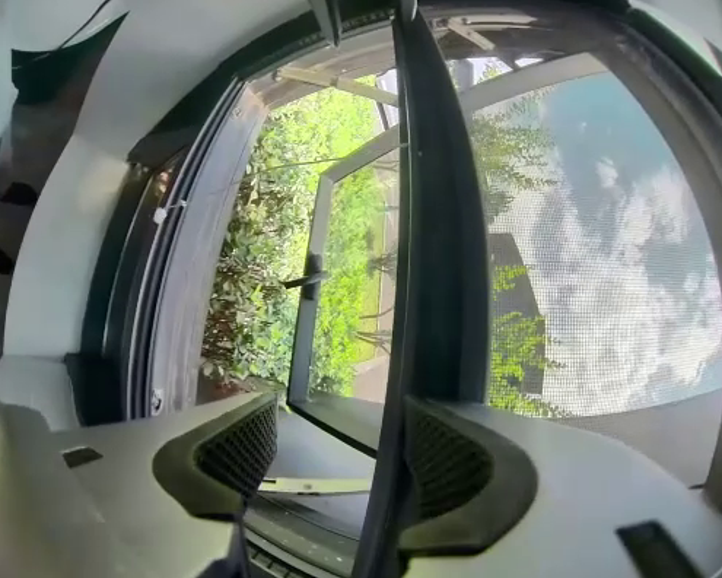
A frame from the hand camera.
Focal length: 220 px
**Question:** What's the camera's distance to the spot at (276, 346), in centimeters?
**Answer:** 58.6 cm.

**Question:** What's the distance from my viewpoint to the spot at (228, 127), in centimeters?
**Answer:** 31.2 cm.

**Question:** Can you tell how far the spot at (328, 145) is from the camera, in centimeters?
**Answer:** 83.9 cm.

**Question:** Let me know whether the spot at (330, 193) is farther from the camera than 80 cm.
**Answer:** No.

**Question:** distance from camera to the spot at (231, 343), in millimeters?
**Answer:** 484 mm.

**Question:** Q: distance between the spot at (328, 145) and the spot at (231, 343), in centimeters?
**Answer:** 84.9 cm.

